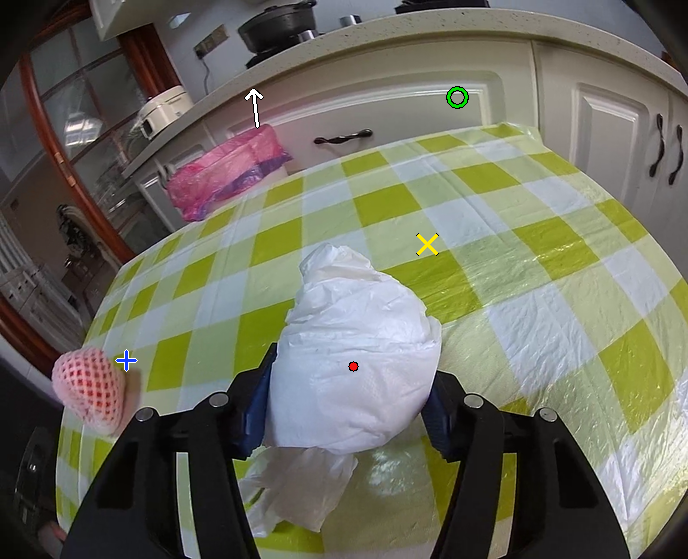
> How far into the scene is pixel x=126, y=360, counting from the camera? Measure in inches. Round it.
9
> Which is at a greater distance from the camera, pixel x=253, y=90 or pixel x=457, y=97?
pixel x=253, y=90
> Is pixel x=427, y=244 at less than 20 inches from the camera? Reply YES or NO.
YES
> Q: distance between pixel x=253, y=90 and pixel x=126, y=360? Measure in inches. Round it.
21
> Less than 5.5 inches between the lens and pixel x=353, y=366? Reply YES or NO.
YES
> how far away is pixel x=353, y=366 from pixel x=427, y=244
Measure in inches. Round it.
5
